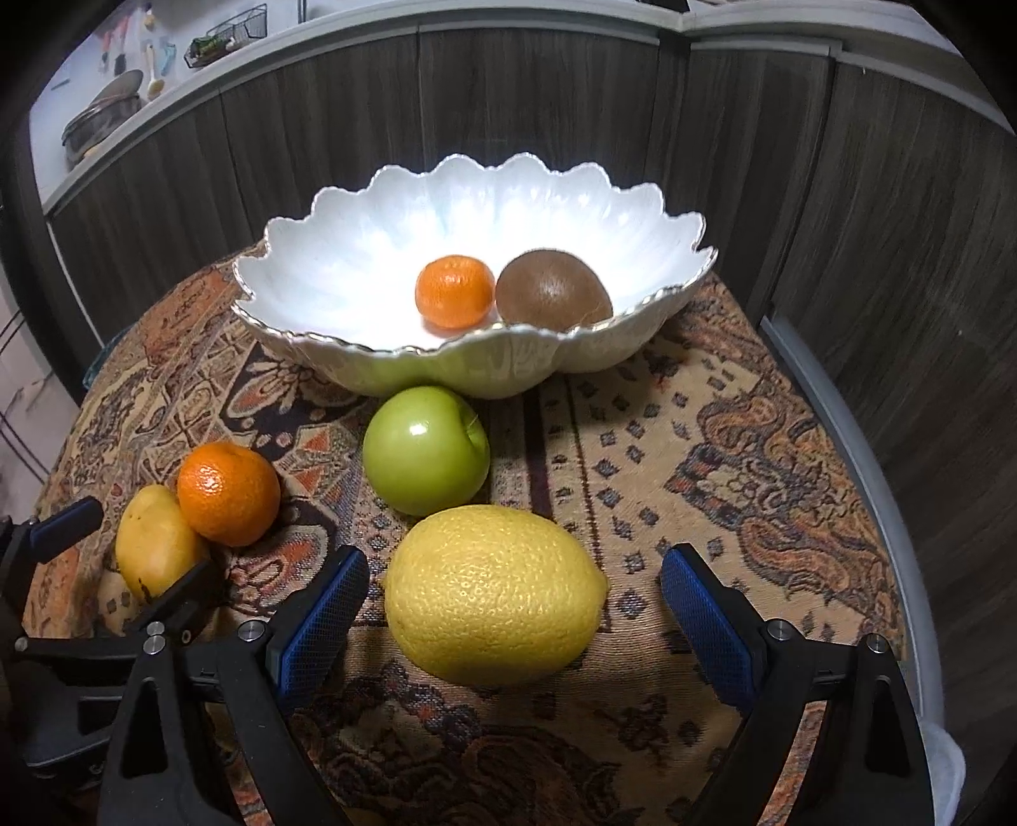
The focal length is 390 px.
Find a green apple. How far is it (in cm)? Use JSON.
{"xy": [425, 440], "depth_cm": 12.6}
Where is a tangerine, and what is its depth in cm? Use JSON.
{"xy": [453, 293], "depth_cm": 19.4}
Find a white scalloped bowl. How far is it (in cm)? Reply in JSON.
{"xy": [330, 291], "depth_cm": 23.2}
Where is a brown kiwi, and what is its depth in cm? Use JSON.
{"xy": [545, 288], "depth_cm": 16.7}
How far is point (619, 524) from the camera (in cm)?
14.7
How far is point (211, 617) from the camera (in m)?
0.11
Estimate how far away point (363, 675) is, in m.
0.11
